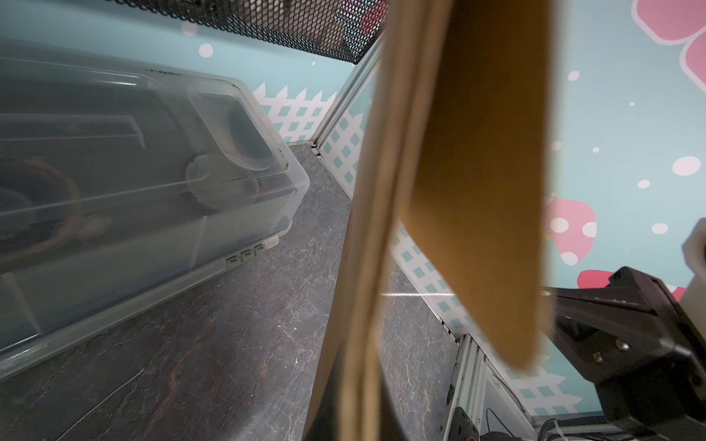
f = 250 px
Q: distance camera the spot at (161, 146)
Tell me briefly.
A: I'd estimate 23.3 cm.
Q: does the spot at (562, 109) sit further than 30 cm away from the lens
A: yes
Q: The spot at (201, 271) — depth? Tell me briefly.
A: Somewhere near 28.9 cm.
